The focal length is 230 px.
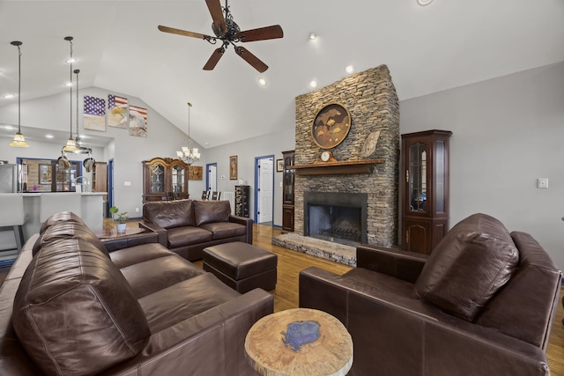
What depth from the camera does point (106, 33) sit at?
395 cm

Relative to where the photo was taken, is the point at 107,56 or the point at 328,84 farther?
the point at 107,56

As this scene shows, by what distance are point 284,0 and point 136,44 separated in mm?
3451

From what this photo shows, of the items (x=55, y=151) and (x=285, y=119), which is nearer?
(x=285, y=119)

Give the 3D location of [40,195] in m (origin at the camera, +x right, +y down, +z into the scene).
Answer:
(-3.78, 0.12, 3.55)

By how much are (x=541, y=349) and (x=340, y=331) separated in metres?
0.79

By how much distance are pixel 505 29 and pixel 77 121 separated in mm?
8879

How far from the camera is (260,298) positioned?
4.03 feet

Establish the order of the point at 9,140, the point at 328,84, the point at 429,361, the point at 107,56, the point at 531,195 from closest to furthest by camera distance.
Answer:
1. the point at 429,361
2. the point at 531,195
3. the point at 328,84
4. the point at 107,56
5. the point at 9,140

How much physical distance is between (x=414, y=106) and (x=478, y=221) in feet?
11.0

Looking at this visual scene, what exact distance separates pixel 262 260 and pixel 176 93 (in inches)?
242

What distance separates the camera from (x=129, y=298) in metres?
0.94

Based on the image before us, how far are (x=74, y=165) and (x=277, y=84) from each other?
330 inches

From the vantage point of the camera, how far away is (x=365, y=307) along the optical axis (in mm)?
1276

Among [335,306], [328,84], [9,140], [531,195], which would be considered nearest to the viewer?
[335,306]

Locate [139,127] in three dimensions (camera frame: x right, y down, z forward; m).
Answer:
(-4.77, -2.04, 7.61)

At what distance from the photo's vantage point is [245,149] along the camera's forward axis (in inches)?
290

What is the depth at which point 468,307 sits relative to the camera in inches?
41.3

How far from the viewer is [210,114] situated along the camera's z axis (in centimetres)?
686

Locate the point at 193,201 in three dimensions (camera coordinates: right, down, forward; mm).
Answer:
(-1650, 246, 4230)

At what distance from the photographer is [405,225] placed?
3.74m

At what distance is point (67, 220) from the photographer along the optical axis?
72.1 inches

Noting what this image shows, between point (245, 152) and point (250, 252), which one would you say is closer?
point (250, 252)
